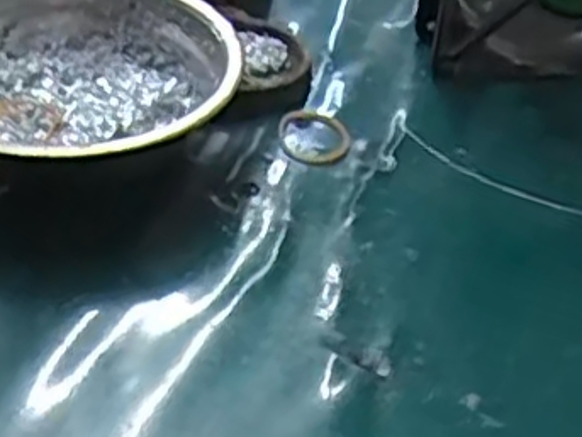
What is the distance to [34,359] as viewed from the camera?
0.280m

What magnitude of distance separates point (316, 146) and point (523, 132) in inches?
3.31

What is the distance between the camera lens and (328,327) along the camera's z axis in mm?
302

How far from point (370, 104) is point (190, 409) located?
181mm

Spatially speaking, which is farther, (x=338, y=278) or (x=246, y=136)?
(x=246, y=136)

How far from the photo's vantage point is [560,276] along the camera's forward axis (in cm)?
33.1

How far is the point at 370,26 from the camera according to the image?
47.3cm

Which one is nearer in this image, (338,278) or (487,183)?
(338,278)

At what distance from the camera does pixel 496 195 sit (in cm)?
36.1

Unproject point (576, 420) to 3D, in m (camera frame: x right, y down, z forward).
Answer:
(0.079, 0.057, 0.278)

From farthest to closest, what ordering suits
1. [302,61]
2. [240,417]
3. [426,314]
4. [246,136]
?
[302,61] → [246,136] → [426,314] → [240,417]

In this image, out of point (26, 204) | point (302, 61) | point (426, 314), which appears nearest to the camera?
point (426, 314)

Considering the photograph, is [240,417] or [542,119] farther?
[542,119]

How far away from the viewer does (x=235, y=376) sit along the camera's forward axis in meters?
0.283

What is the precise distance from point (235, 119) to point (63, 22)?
8.5cm

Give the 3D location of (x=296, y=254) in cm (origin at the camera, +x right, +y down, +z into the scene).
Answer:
(0.2, 1.2, 32.9)

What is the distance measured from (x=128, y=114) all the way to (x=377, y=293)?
11.6 centimetres

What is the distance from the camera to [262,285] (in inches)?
12.37

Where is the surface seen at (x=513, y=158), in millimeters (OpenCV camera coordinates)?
(84, -23, 377)

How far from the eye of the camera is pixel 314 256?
0.330 meters

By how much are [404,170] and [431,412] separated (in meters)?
0.120

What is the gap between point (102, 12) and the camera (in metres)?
0.408

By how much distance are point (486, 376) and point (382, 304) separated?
0.040m
